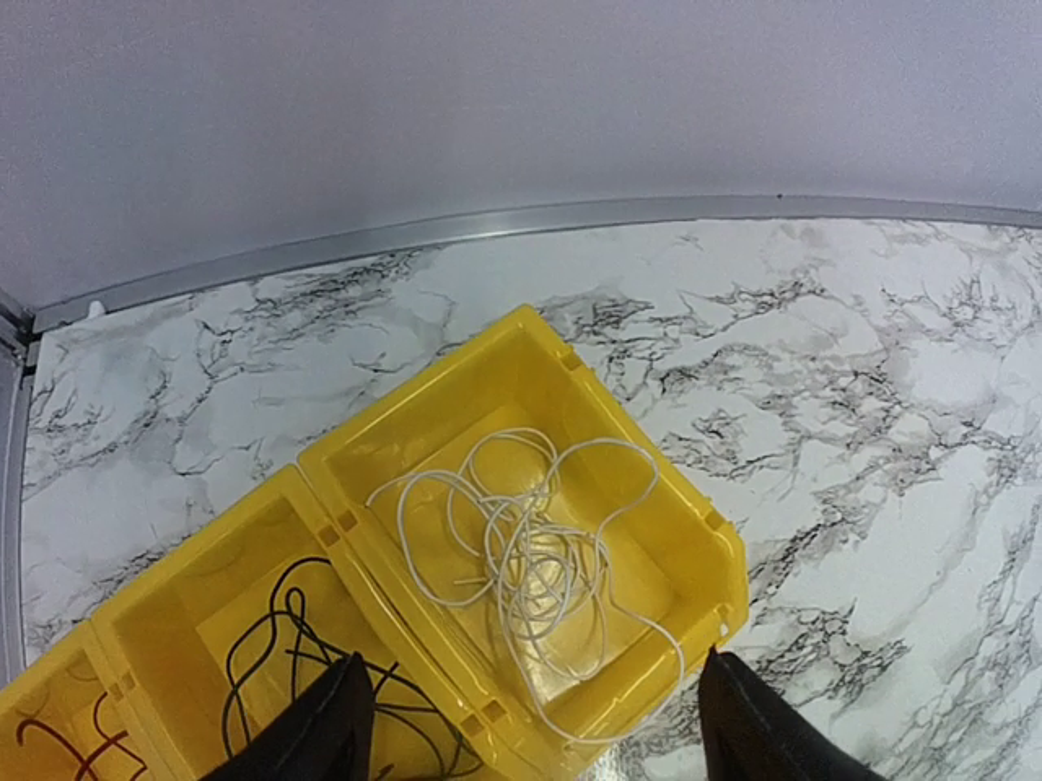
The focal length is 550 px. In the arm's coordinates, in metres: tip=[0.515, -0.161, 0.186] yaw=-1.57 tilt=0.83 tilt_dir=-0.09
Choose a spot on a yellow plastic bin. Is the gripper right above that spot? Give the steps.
Yellow plastic bin: pixel (678, 557)
Where the gripper would land: (505, 645)
Offset right in the picture ≈ 0.080 m
Offset up in the picture ≈ 0.040 m
Picture right, in the arm's axes = (cos(yaw), sin(yaw)) = (cos(-1.57), sin(-1.57)) = (0.001, -1.000)
Picture up, in the arm's axes = (-sin(yaw), cos(yaw)) = (1.000, 0.001)
Move = offset right · picture right + offset up · picture up = 0.080 · (0.001, -1.000) + 0.040 · (1.000, 0.001) = (0.040, -0.080) m
New position = tip + move = (0.515, -0.161) + (0.040, -0.080) = (0.555, -0.241) m
Length of the move = √(0.040² + (-0.080)²) = 0.089 m
Lined up (within 0.02 m)? 0.089 ≥ 0.02, so no
